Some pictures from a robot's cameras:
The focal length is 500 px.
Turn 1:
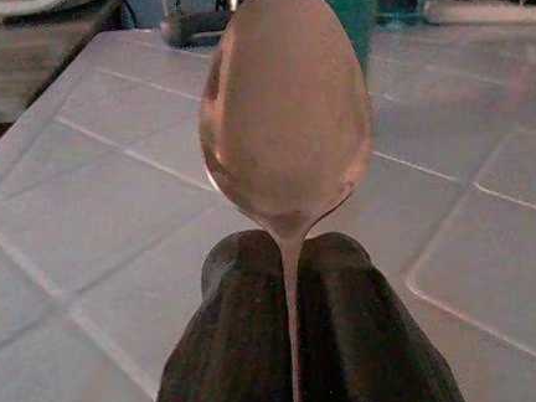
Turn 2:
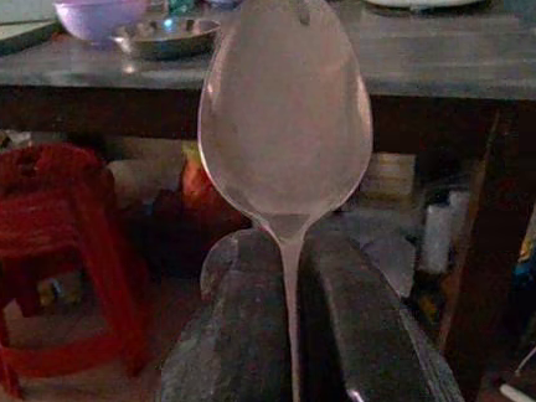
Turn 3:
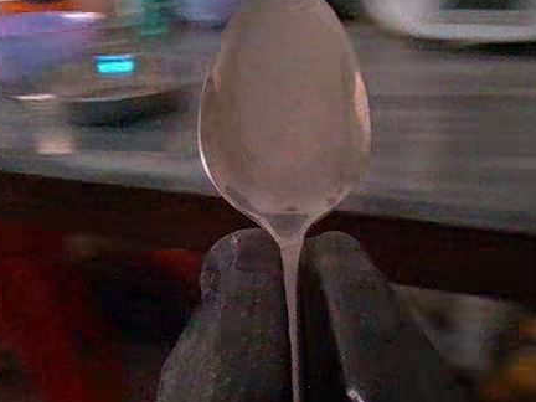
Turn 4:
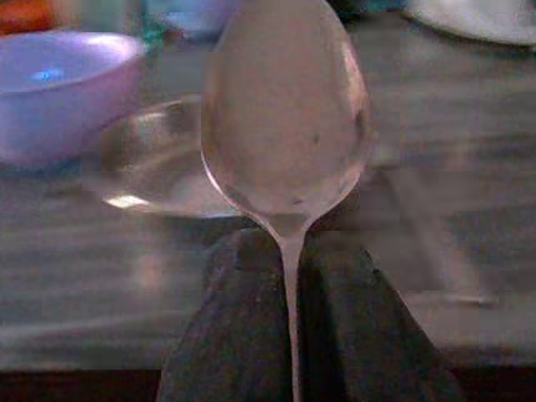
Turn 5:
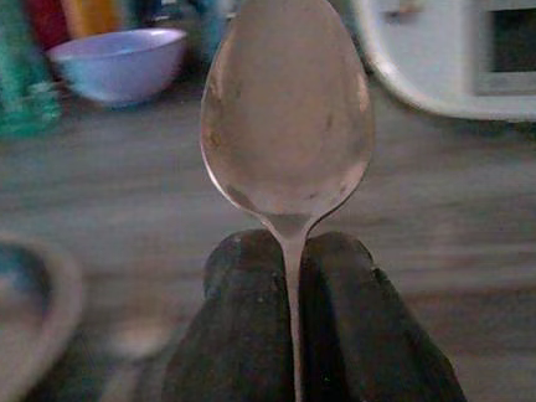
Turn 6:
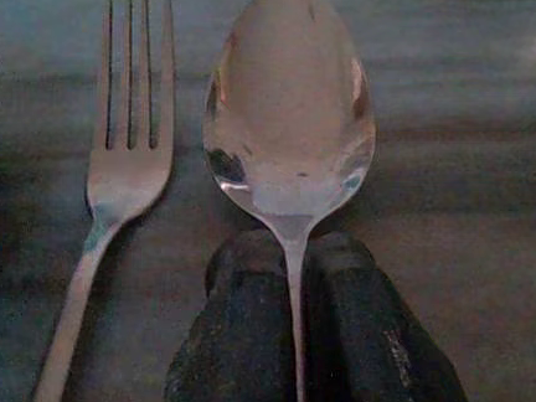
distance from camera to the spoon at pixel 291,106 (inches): 5
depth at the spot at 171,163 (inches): 5
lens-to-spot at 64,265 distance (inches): 4
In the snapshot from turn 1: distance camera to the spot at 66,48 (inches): 23
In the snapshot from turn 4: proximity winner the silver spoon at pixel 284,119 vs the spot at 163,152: silver spoon at pixel 284,119
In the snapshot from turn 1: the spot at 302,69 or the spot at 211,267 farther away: spot at 302,69
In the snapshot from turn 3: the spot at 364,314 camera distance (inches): 3
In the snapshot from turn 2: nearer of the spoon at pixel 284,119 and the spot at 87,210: spoon at pixel 284,119
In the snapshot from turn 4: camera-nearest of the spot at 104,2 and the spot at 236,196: spot at 236,196
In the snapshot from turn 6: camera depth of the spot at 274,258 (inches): 4
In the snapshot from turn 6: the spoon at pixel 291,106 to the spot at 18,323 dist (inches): 3
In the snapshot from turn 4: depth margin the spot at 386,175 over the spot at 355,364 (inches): 9
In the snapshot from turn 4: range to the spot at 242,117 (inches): 5
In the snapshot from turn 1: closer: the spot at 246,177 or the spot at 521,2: spot at 246,177
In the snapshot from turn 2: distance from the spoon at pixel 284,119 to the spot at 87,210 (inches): 35
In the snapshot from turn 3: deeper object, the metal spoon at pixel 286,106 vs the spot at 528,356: spot at 528,356
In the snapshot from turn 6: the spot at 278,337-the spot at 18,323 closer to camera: spot at 278,337
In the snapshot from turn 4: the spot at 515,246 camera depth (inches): 9
